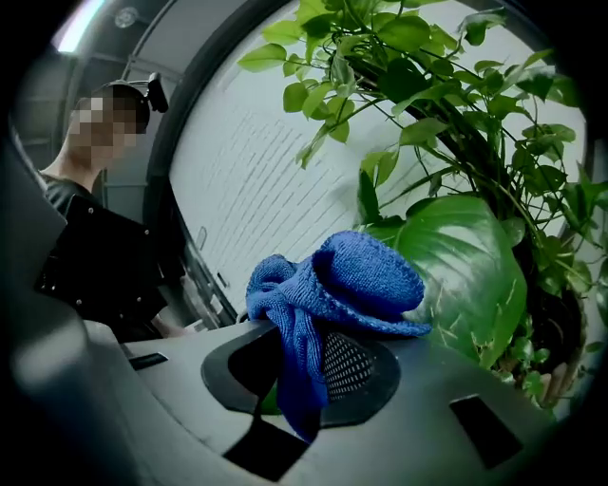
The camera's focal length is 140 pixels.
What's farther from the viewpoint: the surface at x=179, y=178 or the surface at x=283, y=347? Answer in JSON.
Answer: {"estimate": "surface at x=179, y=178"}
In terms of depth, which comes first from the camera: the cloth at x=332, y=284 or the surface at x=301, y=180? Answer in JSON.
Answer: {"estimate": "cloth at x=332, y=284"}
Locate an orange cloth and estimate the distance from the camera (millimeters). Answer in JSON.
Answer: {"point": null, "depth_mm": null}
